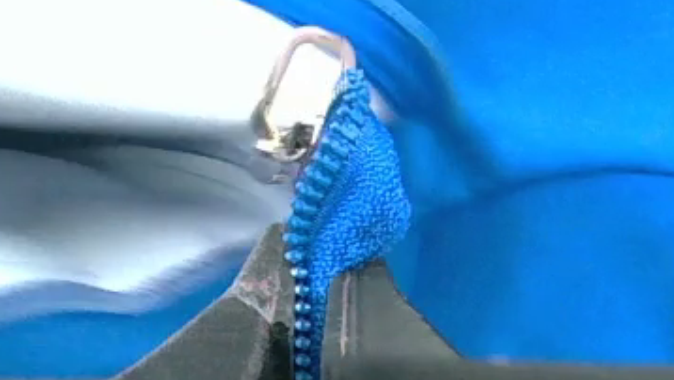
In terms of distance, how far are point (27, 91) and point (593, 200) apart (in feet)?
0.619

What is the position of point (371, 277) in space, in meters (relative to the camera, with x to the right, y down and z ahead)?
(0.005, 0.012, 0.113)

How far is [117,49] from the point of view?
147 millimetres

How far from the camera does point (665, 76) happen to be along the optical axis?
28.7cm

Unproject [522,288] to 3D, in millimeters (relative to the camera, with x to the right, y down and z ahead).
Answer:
(63, 33, 276)

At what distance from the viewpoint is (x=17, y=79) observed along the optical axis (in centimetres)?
14.2

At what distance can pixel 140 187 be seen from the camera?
0.539 feet

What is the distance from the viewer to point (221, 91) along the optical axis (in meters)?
0.148

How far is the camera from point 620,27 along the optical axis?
1.024ft

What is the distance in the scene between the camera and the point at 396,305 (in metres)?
0.102

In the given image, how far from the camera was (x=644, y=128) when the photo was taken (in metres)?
0.273

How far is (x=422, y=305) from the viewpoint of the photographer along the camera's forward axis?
0.303 metres

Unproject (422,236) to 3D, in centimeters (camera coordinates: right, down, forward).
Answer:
(3.3, 1.7, 31.6)
